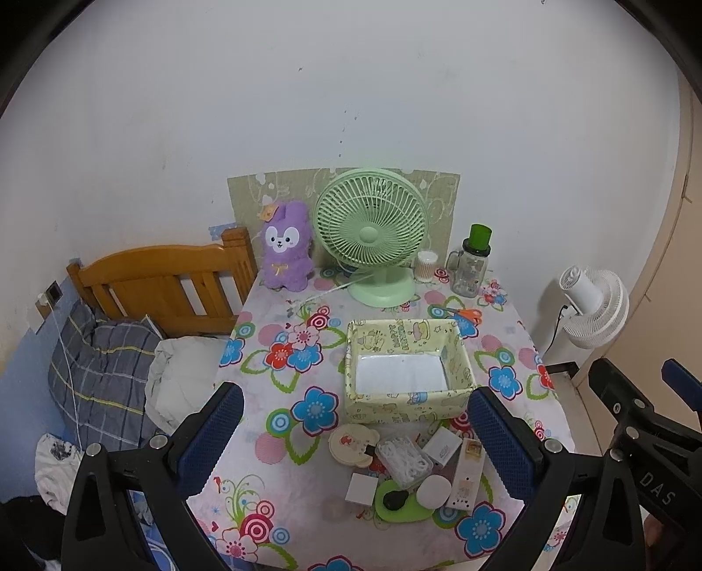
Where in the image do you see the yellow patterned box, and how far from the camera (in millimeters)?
(406, 406), 370 millimeters

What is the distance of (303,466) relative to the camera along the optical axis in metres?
0.367

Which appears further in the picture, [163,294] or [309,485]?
[163,294]

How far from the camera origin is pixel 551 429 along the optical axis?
0.374 m

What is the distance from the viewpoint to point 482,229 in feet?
1.832

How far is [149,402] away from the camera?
0.636m

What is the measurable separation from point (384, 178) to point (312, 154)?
0.846 feet

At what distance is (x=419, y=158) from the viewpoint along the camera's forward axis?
1.860 feet

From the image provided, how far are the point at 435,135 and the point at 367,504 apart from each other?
2.413 ft

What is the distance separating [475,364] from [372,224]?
0.345 meters

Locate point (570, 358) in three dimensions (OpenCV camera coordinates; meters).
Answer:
(1.260, 0.297, 1.178)

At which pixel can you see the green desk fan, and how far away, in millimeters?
(373, 233), 466 millimeters

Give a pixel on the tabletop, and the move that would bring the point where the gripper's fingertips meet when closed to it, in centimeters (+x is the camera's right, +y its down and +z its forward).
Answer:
[272, 444], offset (-13.5, 19.3, 26.3)

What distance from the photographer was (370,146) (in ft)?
1.809

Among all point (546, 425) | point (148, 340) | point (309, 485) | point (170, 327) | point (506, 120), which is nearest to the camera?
point (309, 485)

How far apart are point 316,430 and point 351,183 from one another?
419 mm

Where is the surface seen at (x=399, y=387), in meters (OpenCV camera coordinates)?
(0.082, 0.144, 0.468)

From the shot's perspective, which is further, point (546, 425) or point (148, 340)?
point (148, 340)

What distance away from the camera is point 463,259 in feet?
2.001

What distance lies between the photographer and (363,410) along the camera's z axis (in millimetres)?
378
